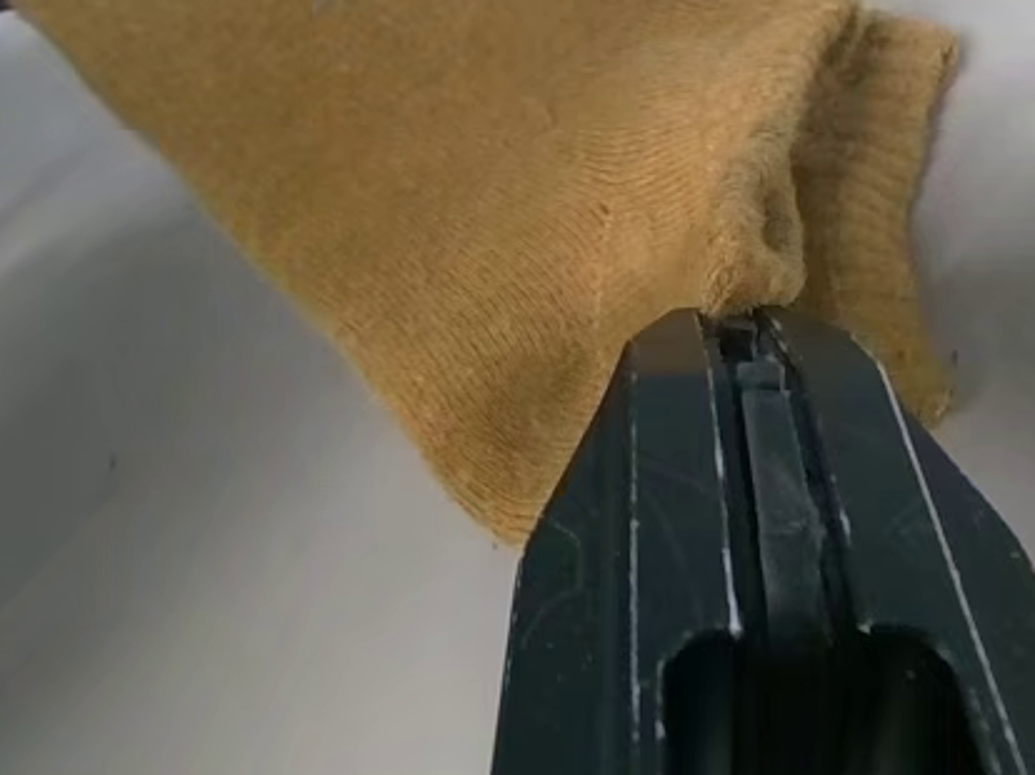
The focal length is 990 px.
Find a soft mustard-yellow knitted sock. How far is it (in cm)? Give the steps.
Location: (498, 138)
Edges: (88, 84), (929, 343)
Size in pixels = sqrt((929 - 88)^2 + (343 - 84)^2) = 880 px
Actual size ≈ 12.6 cm
Distance from the camera = focal length * actual size / size in pixels = 990 * 12.6 / 880 = 14.2 cm
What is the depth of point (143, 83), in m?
0.144
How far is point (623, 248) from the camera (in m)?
0.113
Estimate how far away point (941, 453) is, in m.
0.067
